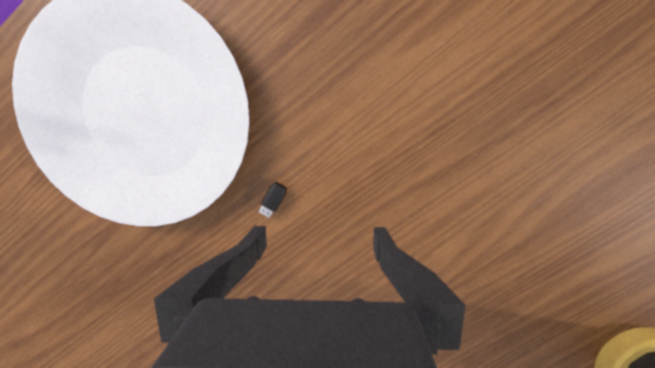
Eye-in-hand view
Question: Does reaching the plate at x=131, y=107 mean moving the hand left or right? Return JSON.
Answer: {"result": "left"}

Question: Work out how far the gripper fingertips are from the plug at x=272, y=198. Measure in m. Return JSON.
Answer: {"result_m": 0.118}

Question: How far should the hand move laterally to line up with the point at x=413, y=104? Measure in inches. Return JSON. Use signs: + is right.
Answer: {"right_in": 3.2}

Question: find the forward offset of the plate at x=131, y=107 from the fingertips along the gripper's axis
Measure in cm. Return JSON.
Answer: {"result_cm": 11.8}

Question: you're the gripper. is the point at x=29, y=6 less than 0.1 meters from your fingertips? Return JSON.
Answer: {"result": false}

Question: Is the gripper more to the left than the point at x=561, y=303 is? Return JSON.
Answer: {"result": true}

